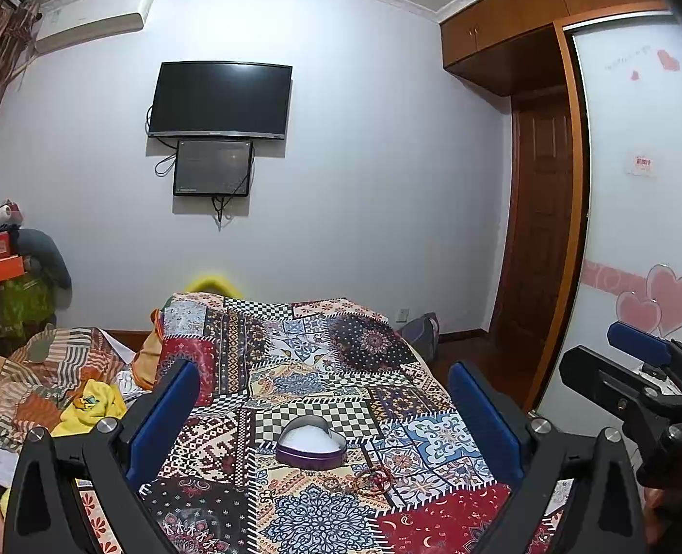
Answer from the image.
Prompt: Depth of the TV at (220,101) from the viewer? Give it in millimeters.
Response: 1236mm

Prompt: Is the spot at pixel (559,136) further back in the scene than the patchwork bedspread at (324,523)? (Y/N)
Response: Y

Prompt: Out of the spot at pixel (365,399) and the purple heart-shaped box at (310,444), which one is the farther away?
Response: the spot at pixel (365,399)

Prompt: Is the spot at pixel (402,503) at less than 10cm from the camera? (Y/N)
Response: N

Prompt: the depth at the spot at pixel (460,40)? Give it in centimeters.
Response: 141.6cm

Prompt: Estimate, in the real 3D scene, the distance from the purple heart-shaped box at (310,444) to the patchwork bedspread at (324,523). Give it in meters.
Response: 0.141m

